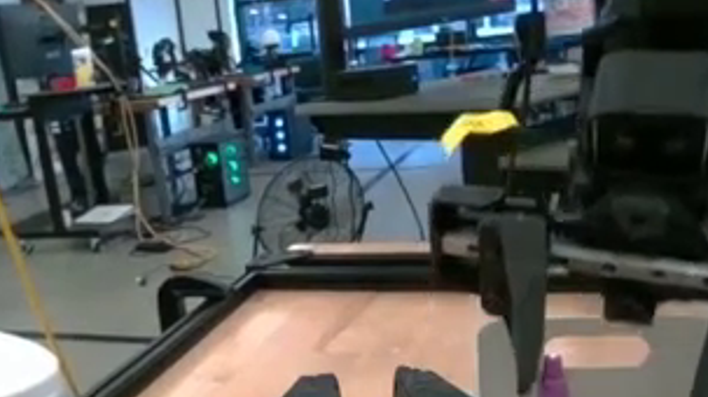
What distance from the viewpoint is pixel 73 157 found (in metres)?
4.807

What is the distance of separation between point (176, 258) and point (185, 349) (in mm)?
3484

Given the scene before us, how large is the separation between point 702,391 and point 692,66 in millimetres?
132

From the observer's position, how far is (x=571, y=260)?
341mm

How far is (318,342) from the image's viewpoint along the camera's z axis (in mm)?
672

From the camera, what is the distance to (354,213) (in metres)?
3.526

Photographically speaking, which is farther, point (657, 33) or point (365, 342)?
point (365, 342)

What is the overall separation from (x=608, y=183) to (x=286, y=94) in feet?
16.802

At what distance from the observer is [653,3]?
33.9cm

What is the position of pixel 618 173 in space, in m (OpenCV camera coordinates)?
(0.112, -0.010, 0.338)

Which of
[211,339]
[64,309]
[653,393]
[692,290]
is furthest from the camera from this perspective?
[64,309]

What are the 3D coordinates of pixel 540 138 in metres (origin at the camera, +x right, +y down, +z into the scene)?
(0.268, -0.084, 1.137)

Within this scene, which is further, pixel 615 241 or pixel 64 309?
pixel 64 309

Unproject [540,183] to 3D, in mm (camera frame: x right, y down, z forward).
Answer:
(257, -19, 1087)

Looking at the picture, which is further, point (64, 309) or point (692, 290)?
point (64, 309)

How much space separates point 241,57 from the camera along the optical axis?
17.822 feet

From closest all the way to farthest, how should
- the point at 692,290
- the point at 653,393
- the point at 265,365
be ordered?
1. the point at 692,290
2. the point at 653,393
3. the point at 265,365

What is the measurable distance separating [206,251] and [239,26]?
79.77 inches

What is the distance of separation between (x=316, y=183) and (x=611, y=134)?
342.4 centimetres

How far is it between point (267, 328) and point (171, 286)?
0.414ft

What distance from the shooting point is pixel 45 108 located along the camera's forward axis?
4.392 m

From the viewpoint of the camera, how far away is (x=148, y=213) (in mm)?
4943

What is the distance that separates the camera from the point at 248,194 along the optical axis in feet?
16.810
